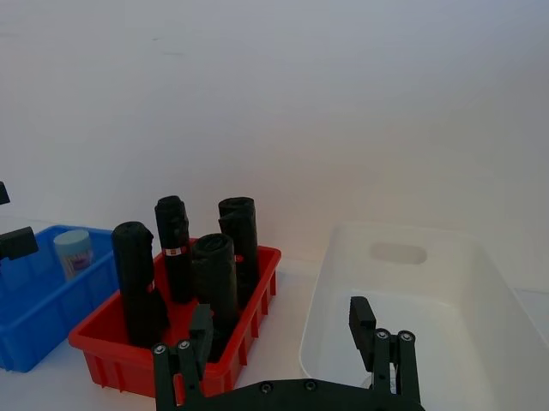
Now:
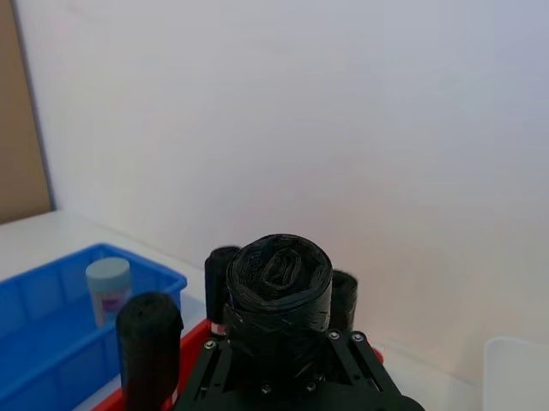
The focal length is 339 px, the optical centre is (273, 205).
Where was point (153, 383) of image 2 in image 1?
[140, 272]
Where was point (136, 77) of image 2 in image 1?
[58, 83]
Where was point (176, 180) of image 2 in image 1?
[109, 166]
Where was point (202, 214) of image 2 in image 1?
[136, 191]
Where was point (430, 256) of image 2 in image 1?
[302, 187]
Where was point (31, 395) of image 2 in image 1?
[46, 316]
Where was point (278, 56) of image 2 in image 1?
[180, 62]
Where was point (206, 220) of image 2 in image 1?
[140, 195]
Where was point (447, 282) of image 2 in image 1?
[315, 203]
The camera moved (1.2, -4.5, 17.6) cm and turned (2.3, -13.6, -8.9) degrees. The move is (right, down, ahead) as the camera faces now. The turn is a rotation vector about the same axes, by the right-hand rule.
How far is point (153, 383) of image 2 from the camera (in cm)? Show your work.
Match in image 1: (140, 272)
Lens distortion: small
Without the rotation = (140, 272) rotated by (-2.3, 13.6, 8.9) degrees = (216, 267)
Disparity in y = 267 - 383 = -116 px
Pixels from centre = 267 - 205 = 62 px
Depth = (focal length * move down - pixels from centre * move ahead) / disparity = (339 * (-4.5) - 62 * 17.6) / (-116) = (-1525.5 - 1091.2) / (-116) = -2616.7 / (-116) = 22.6 cm
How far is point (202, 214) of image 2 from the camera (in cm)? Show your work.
Match in image 1: (136, 191)
Lens distortion: small
Without the rotation = (136, 191) rotated by (-2.3, 13.6, 8.9) degrees = (225, 191)
Disparity in x = 225 - 202 = 23 px
Pixels from centre = 225 - 273 = -48 px
Depth = (focal length * move right - pixels from centre * move ahead) / disparity = (339 * 1.2 - (-48) * 17.6) / 23 = (406.8 - (-844.8)) / 23 = 1251.6 / 23 = 54.4 cm
